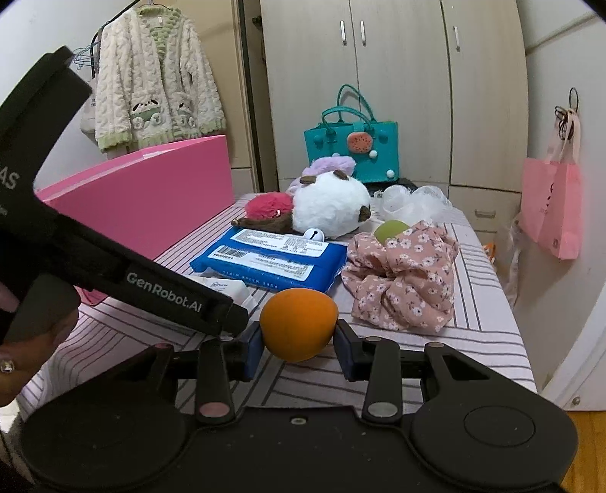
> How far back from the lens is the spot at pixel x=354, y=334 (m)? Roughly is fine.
0.11 metres
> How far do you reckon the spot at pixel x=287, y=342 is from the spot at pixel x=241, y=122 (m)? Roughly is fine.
1.27 metres
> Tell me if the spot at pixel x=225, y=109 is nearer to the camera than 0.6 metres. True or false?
false
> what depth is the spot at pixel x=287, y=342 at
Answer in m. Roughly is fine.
0.12 metres
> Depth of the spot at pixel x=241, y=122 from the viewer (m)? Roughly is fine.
1.20 metres
